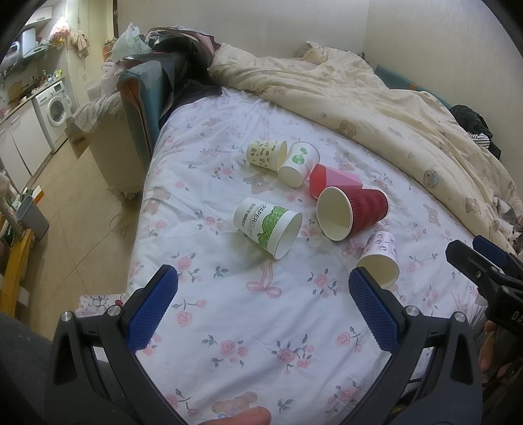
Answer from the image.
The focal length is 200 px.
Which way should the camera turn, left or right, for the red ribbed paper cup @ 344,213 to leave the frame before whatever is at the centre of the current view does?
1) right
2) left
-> 2
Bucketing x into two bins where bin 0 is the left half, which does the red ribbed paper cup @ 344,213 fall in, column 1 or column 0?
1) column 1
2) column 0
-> 1
